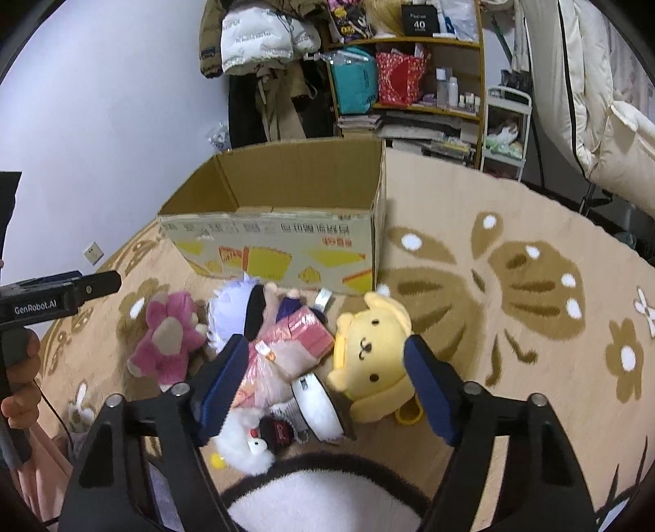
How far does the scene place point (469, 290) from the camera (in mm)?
243

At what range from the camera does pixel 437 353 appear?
0.21 metres

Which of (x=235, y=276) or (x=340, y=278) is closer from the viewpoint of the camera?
(x=340, y=278)

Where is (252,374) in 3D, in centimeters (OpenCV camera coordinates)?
(-6.3, 8.6, 19.4)

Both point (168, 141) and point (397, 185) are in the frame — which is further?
point (168, 141)

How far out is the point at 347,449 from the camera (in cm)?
17.0

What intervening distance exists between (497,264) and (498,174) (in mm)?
1022

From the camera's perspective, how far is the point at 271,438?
0.529 feet

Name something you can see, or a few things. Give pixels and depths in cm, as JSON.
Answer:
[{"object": "dog plush", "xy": [371, 352], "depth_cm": 18.2}, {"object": "doll", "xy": [229, 311], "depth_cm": 21.6}]

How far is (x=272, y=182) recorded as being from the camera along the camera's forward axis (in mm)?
343

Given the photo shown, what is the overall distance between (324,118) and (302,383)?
4.285ft

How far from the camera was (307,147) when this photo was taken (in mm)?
287

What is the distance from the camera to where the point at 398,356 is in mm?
178

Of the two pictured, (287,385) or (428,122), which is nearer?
(287,385)

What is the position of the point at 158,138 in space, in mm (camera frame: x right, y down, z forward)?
(-833, -661, 917)

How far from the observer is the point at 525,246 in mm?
262

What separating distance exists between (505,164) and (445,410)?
1226 millimetres

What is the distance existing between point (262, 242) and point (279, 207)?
16.8 cm
